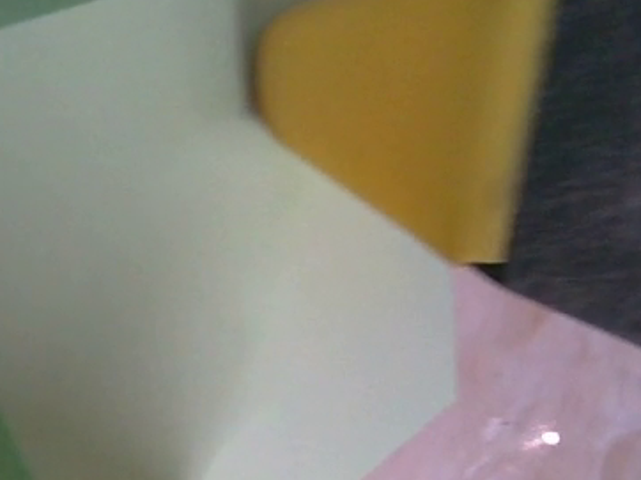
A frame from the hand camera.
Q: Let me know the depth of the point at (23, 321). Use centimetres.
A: 7.9 centimetres.
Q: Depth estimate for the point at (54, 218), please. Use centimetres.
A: 8.0 centimetres.
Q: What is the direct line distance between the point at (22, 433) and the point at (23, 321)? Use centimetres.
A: 1.4 centimetres.
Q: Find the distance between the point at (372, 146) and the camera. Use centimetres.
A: 8.5 centimetres.
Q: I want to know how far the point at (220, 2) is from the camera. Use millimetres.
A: 94 millimetres.
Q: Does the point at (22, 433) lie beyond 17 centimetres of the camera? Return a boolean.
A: False
